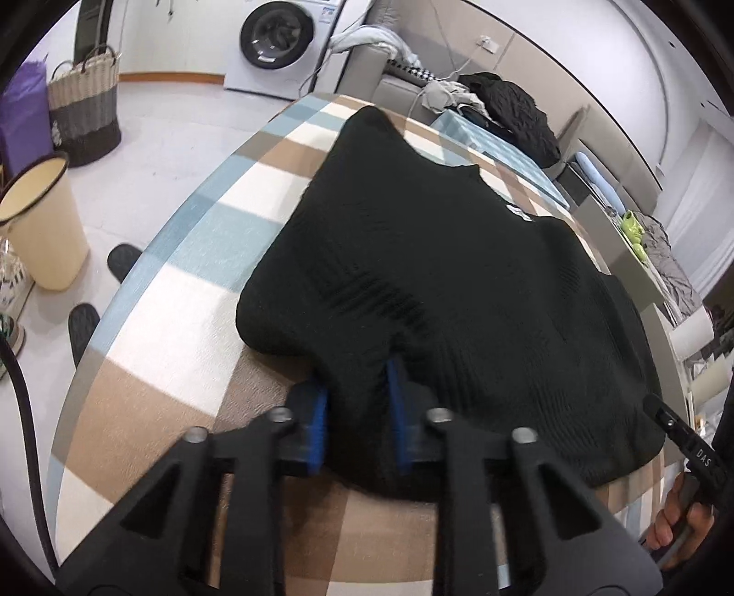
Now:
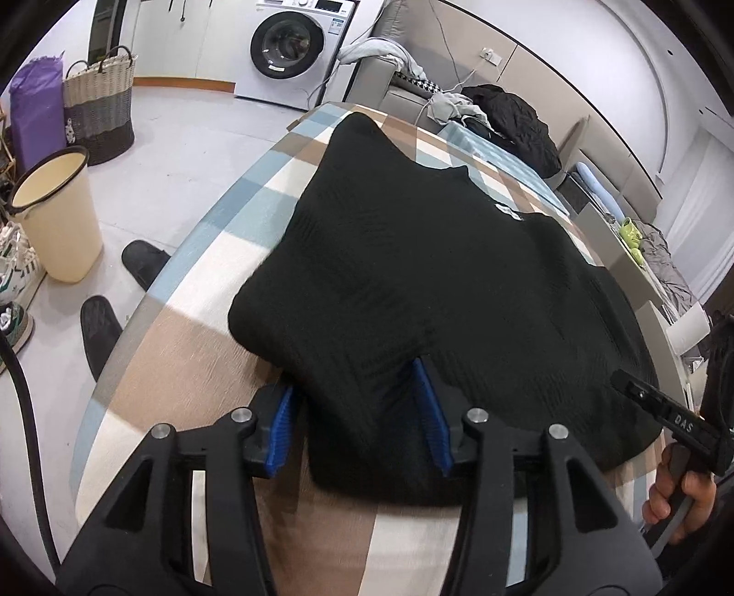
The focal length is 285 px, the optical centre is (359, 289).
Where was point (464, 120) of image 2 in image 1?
[460, 109]
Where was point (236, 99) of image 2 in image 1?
[226, 91]
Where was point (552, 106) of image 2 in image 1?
[551, 94]
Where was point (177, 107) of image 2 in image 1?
[166, 101]
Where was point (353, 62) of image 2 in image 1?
[345, 51]
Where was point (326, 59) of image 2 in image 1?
[317, 48]
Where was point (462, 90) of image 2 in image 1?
[458, 78]
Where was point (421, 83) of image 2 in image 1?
[415, 71]
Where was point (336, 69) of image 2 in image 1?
[328, 58]
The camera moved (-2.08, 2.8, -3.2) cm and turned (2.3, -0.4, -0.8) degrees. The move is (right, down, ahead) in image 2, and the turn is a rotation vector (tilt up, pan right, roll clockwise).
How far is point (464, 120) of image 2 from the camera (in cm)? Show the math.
In image 1: (460, 109)
Lens distortion: too large to triangulate
Estimated depth ≈ 134.0 cm
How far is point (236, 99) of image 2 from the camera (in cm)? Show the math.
In image 1: (226, 91)
Lens distortion: too large to triangulate
Estimated depth ≈ 152.2 cm
